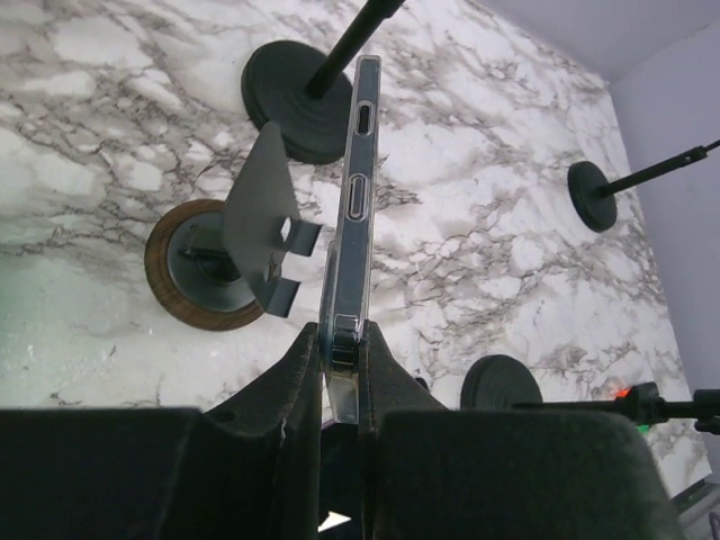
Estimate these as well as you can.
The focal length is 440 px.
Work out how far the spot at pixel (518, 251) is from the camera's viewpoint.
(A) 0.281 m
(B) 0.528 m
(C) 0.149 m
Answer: (B) 0.528 m
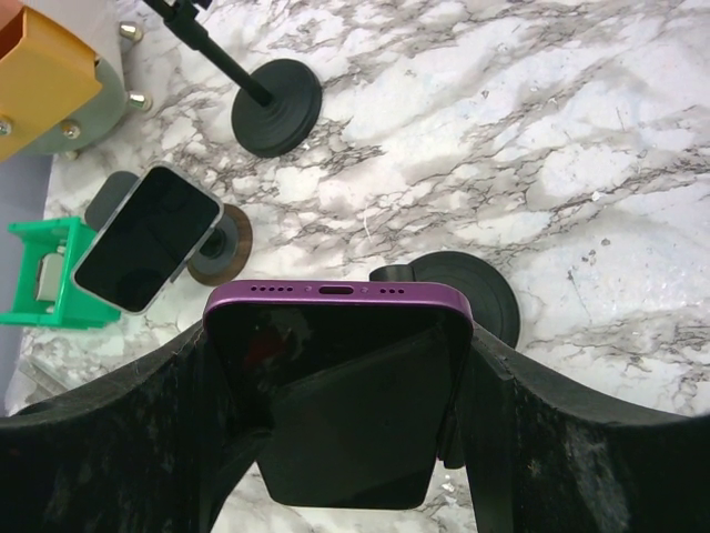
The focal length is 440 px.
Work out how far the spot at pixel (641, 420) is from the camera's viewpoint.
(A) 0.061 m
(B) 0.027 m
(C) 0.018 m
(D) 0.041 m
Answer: (A) 0.061 m
